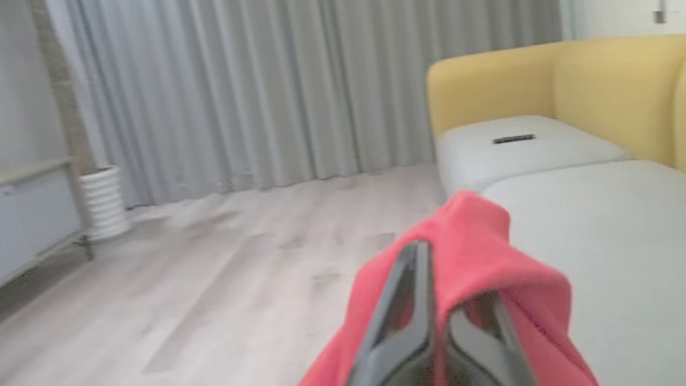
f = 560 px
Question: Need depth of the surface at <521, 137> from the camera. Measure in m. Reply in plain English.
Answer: Approximately 2.02 m.

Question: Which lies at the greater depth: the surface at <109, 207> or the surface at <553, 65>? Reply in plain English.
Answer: The surface at <109, 207> is the farther one.

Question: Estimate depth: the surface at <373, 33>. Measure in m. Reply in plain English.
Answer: About 3.68 m from the camera.

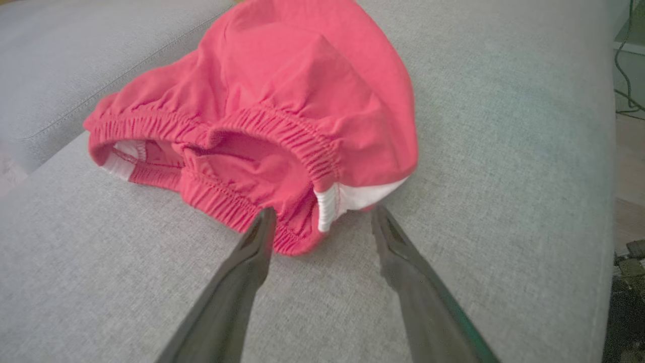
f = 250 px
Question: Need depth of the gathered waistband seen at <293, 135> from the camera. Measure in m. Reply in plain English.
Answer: Approximately 0.11 m.

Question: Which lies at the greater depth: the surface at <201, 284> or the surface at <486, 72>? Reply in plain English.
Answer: The surface at <486, 72> is the farther one.

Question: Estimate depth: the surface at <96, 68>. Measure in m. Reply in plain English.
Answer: About 0.46 m from the camera.

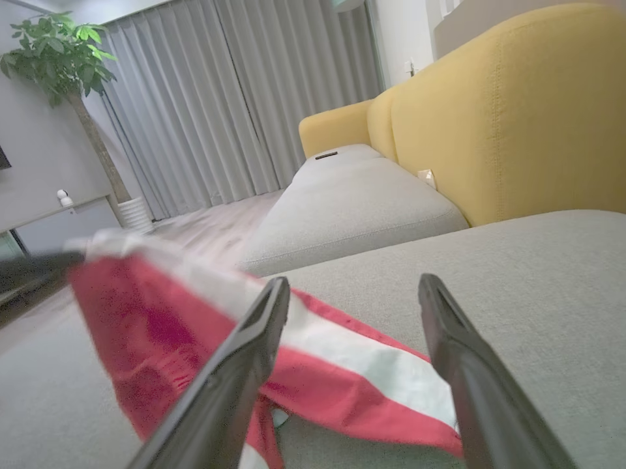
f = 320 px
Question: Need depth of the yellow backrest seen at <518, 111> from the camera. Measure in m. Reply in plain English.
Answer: Approximately 0.55 m.

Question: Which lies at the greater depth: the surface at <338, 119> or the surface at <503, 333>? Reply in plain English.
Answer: The surface at <338, 119> is the farther one.

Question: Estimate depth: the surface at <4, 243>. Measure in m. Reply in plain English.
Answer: About 2.07 m from the camera.

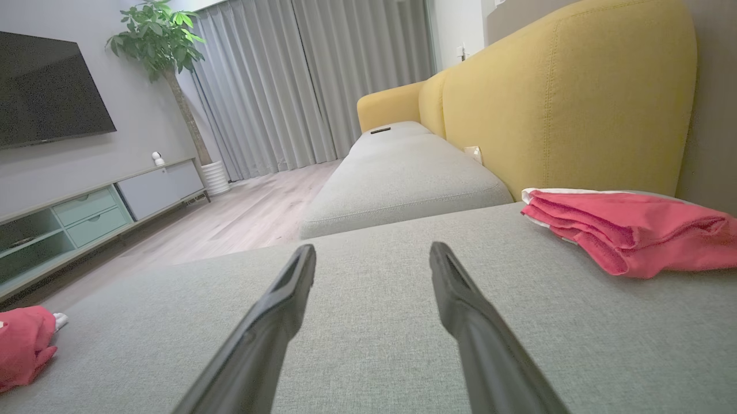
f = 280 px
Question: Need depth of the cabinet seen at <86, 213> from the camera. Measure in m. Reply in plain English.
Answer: Approximately 1.84 m.

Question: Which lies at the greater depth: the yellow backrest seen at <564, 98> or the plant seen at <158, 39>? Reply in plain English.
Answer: The plant is the farther one.

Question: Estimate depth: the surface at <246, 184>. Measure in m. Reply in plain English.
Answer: About 3.62 m from the camera.

